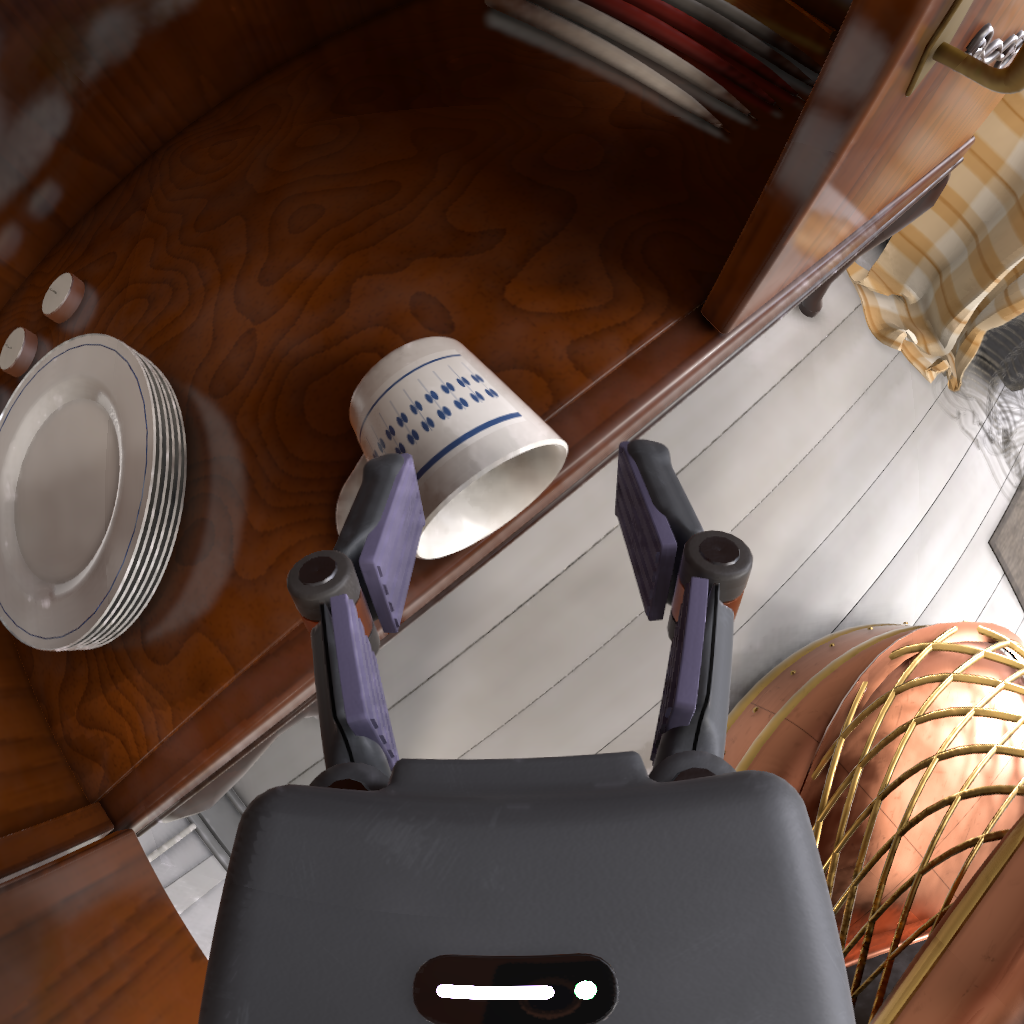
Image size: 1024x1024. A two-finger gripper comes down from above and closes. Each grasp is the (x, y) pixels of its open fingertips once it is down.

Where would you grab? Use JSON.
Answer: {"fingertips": [[47, 332], [87, 269]]}

